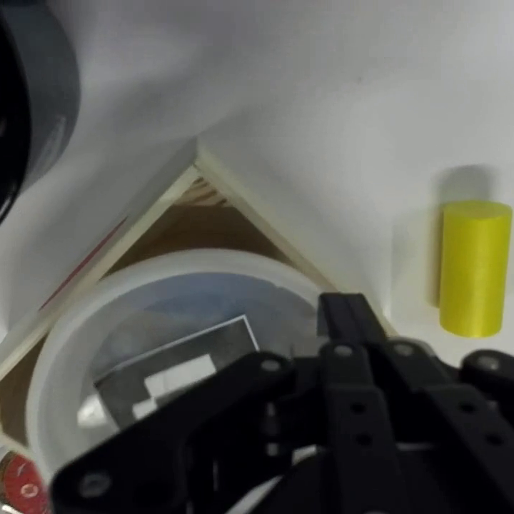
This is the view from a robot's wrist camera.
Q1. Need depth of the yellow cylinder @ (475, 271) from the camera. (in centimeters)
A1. Around 24.4 centimeters

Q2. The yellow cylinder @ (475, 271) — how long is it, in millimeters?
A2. Around 66 millimeters

